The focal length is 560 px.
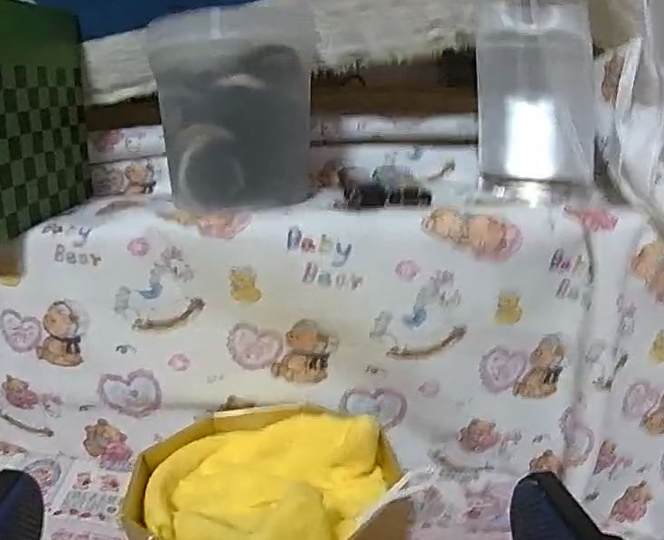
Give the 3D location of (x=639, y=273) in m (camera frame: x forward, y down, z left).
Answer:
(0.260, -0.001, -0.162)

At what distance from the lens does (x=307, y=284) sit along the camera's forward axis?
0.26 metres

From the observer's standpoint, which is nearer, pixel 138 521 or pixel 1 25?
pixel 138 521

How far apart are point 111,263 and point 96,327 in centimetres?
3.7

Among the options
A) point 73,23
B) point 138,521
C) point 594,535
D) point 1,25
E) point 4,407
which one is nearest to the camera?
point 594,535

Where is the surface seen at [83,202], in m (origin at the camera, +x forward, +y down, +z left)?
(0.339, -0.047, 0.163)

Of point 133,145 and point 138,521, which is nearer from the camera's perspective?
point 138,521

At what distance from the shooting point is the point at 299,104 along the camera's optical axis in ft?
0.92

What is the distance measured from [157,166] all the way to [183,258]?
120 mm

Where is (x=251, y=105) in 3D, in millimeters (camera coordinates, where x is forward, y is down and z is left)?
(265, -82, 39)

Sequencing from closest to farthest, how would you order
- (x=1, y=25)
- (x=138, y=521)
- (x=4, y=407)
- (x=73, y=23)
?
1. (x=138, y=521)
2. (x=1, y=25)
3. (x=4, y=407)
4. (x=73, y=23)

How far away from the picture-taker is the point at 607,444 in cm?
29.1

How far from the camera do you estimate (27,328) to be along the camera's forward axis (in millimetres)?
268

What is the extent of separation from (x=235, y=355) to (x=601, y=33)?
284 mm

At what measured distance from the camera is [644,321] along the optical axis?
269 millimetres

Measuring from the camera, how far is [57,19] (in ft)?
0.96

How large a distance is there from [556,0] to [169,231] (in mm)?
245

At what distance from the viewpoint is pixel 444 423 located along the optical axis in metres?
0.28

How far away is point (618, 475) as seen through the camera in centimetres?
30.0

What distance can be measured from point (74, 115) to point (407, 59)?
0.21 metres

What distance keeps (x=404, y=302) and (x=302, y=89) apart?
0.12 metres

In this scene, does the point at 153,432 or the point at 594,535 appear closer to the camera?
the point at 594,535

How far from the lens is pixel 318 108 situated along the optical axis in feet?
1.22
